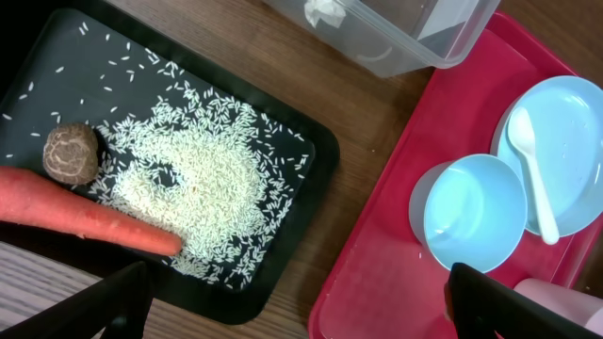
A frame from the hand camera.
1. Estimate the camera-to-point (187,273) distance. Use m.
0.281
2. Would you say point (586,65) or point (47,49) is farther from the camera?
point (586,65)
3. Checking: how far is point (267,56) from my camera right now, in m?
0.285
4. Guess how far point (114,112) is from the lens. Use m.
0.257
